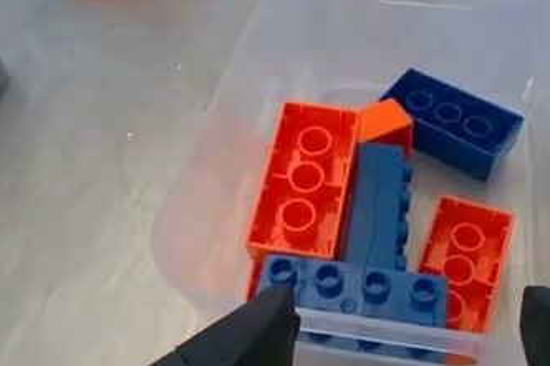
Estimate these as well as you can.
With y measured downward from the top of the image, whose center has the higher y number, the blue block located at (466,130) or the blue brick located at (345,288)?
(A) the blue block (B) the blue brick
B
If a divider were set up midway between the blue brick located at (345,288) and the blue block located at (466,130), which compartment would the blue brick located at (345,288) end up in, from the camera's view: left or right?
(A) left (B) right
A
A tool is carried from the blue block located at (466,130) straight over to the blue brick located at (345,288). Does it head right or left in the picture?
(A) left (B) right
A
